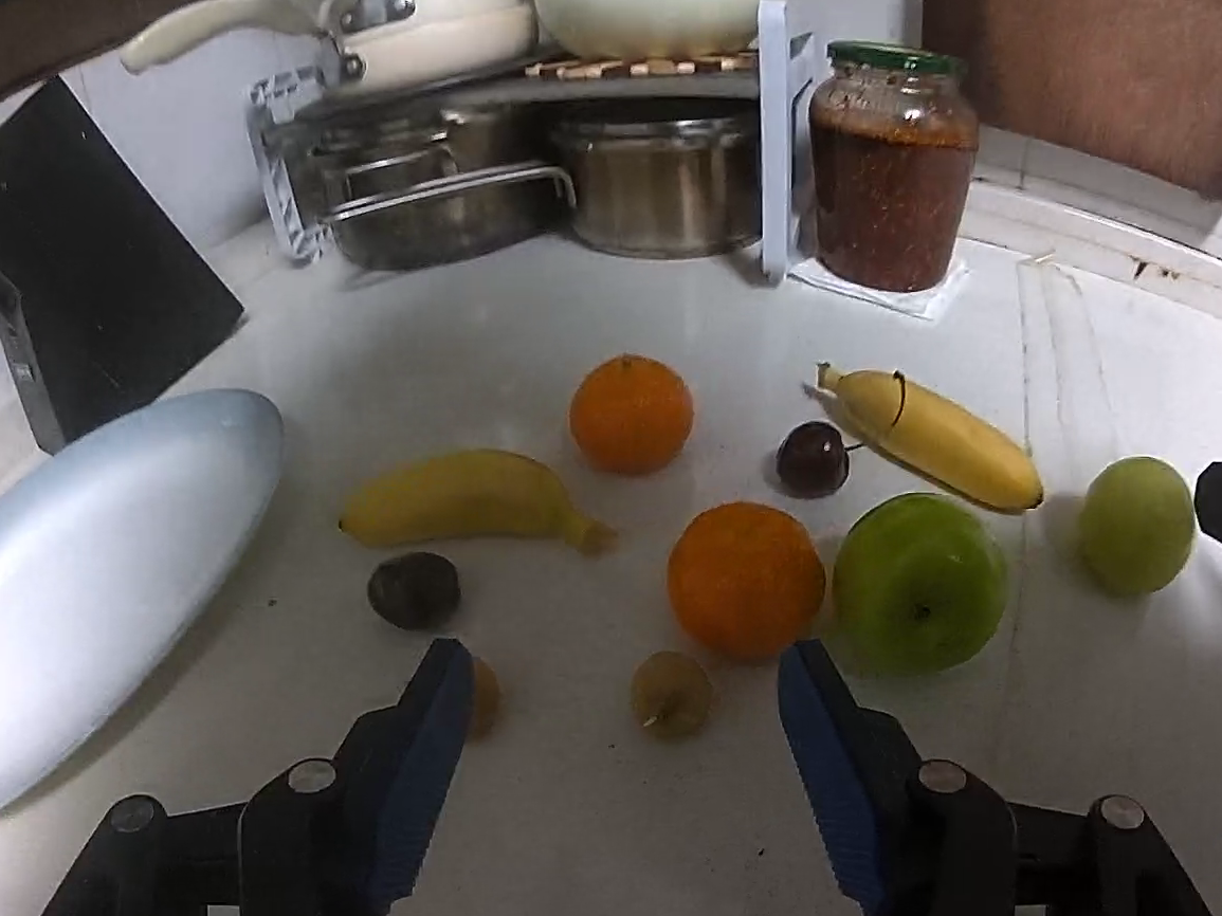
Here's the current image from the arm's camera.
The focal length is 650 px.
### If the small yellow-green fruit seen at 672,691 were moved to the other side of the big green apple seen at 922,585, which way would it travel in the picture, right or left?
right

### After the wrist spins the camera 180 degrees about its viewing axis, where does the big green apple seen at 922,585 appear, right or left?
left

